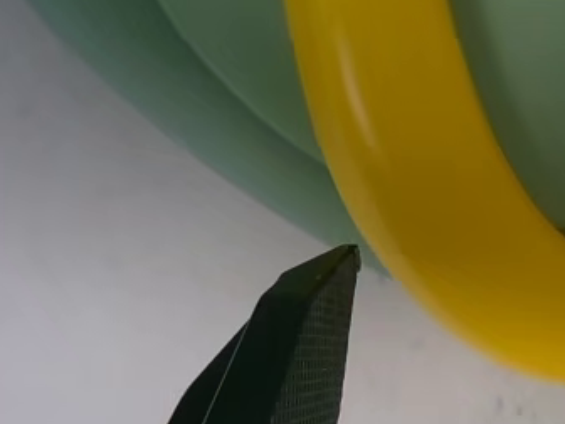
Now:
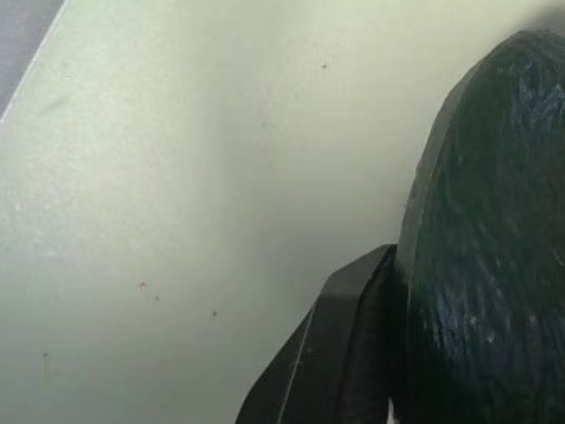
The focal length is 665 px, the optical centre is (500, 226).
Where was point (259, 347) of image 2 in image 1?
out of view
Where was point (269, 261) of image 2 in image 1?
out of view
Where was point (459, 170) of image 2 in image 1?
out of view
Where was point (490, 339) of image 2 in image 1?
out of view
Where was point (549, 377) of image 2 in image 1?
out of view
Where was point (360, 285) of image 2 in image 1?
on the gripper
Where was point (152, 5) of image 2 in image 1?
out of view
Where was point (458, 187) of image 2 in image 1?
out of view
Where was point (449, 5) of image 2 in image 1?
out of view
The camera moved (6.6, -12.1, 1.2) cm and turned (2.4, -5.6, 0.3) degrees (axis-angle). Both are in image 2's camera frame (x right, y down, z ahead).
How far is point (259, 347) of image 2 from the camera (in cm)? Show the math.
Same point in image 1: out of view, so can't triangulate
Depth ≈ 13.8 cm
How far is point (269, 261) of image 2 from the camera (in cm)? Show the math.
Same point in image 1: out of view, so can't triangulate
Depth ≈ 13.3 cm
